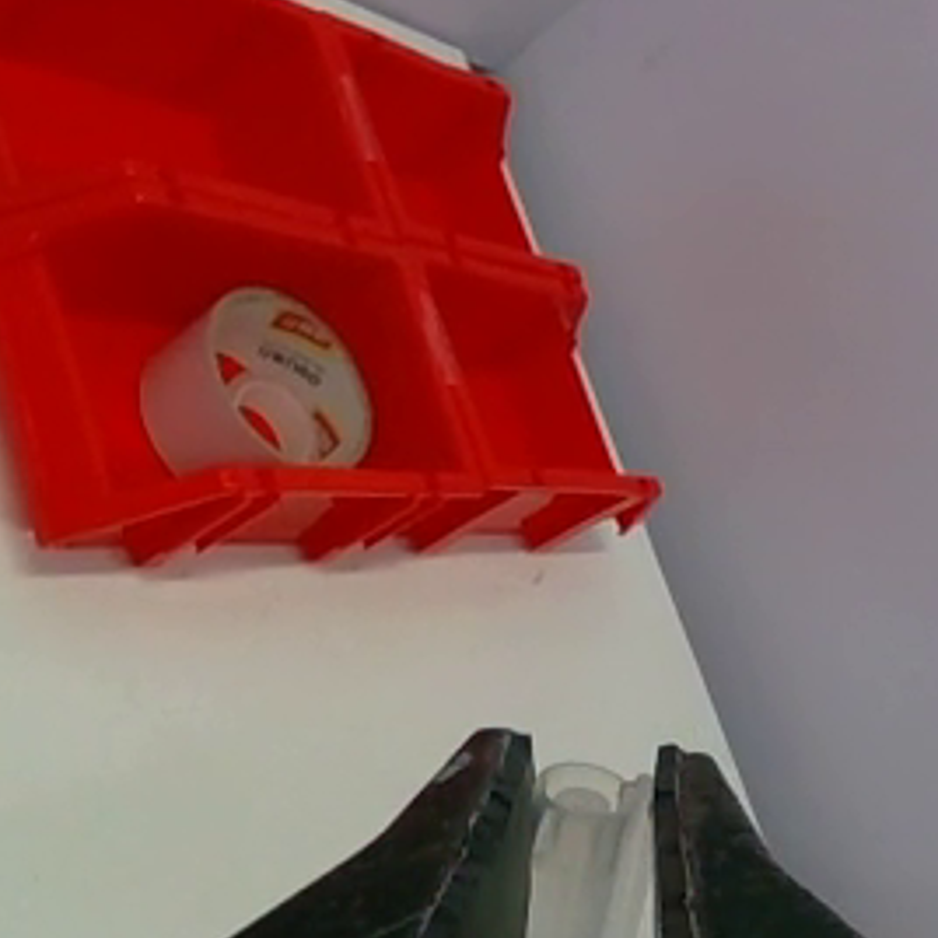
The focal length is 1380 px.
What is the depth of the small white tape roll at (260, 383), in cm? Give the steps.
Actual span ≈ 9.2 cm
Opposite edges: (140, 383), (357, 373)
Span in pixels = √((357 - 140)² + (383 - 373)²) = 217 px
Depth = focal length · actual span / span in pixels = 1380 · 9.2 / 217 = 58.5 cm
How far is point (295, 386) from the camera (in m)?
0.591
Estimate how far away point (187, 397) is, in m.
0.532
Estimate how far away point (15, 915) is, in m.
0.426
